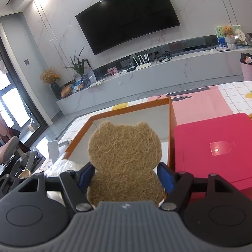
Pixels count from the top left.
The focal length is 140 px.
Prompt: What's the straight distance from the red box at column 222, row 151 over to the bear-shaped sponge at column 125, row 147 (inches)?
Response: 4.5 inches

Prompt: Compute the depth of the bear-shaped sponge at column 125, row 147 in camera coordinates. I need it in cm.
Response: 11.3 centimetres

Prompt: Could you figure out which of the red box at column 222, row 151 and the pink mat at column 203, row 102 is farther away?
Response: The pink mat

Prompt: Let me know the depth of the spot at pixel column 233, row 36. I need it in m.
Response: 1.094 metres

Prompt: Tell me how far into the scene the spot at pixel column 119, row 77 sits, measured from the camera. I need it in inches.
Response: 69.4 inches

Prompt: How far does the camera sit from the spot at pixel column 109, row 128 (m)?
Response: 0.118 metres

